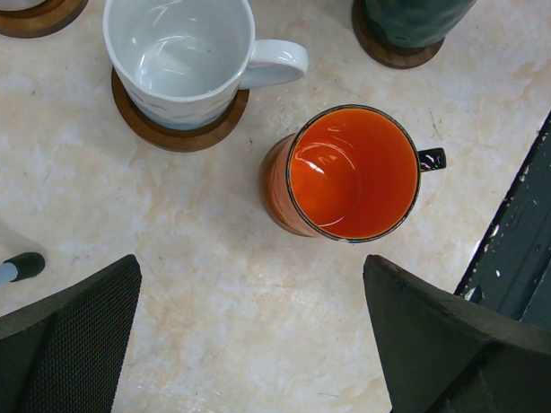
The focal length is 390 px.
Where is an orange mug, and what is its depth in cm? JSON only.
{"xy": [341, 170], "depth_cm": 32.8}
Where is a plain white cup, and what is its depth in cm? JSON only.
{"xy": [185, 49], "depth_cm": 31.1}
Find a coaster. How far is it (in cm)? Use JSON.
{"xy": [185, 141], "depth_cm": 31.1}
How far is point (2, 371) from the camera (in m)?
0.066
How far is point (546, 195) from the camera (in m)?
0.367
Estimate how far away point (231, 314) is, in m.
0.323
